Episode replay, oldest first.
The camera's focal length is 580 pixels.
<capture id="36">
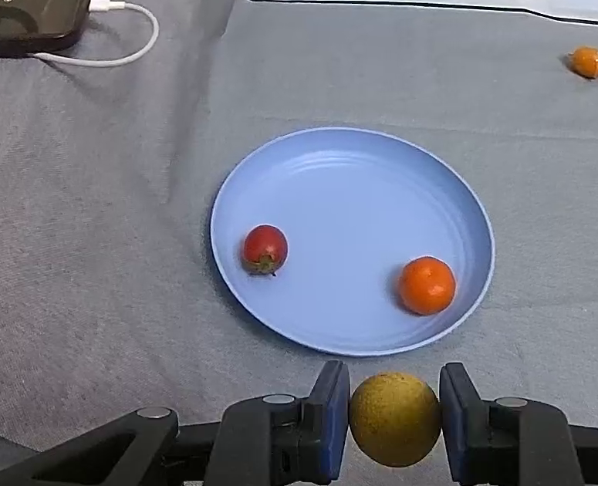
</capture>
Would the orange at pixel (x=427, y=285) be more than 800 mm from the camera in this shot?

No.

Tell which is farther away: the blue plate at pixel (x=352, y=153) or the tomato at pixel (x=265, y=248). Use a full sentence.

Measured from the camera, the farther of the blue plate at pixel (x=352, y=153) and the tomato at pixel (x=265, y=248) is the blue plate.

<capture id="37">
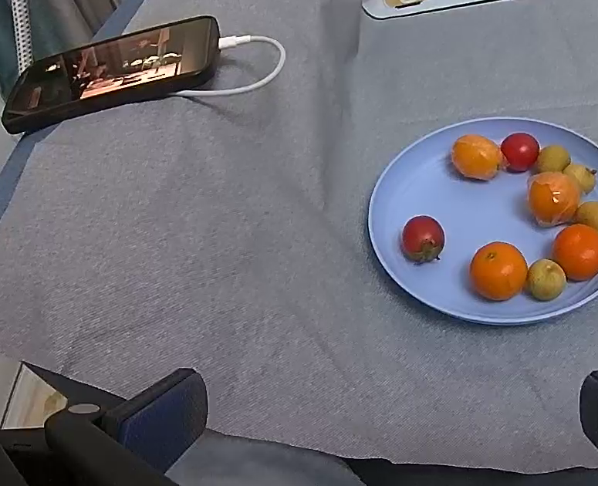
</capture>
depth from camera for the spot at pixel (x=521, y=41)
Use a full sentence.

Seen from the camera, the spot at pixel (x=521, y=41) lies at a depth of 546 mm.

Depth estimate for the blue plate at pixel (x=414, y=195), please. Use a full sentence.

The estimated depth of the blue plate at pixel (x=414, y=195) from the camera is 440 mm.

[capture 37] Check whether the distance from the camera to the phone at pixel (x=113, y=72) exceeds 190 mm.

Yes.

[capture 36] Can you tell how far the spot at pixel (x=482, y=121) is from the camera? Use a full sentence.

The spot at pixel (x=482, y=121) is at a depth of 510 mm.

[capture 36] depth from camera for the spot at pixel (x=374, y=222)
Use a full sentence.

Along the camera's viewing axis, the spot at pixel (x=374, y=222) is 421 mm out.

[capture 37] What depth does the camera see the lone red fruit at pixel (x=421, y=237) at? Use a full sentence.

In camera coordinates, the lone red fruit at pixel (x=421, y=237) has a depth of 392 mm.

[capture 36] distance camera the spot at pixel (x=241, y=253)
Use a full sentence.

The spot at pixel (x=241, y=253) lies at roughly 393 mm from the camera.

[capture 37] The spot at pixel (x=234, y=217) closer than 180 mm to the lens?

No.

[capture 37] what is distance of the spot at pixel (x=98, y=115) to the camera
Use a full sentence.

From the look of it, the spot at pixel (x=98, y=115) is 357 mm from the camera.

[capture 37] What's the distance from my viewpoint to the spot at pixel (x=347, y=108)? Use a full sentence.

The distance from the camera to the spot at pixel (x=347, y=108) is 517 mm.

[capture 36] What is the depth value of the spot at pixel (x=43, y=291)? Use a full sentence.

The photo places the spot at pixel (x=43, y=291) at a depth of 258 mm.

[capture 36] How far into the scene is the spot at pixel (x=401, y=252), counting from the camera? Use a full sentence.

The distance from the camera to the spot at pixel (x=401, y=252) is 406 mm.

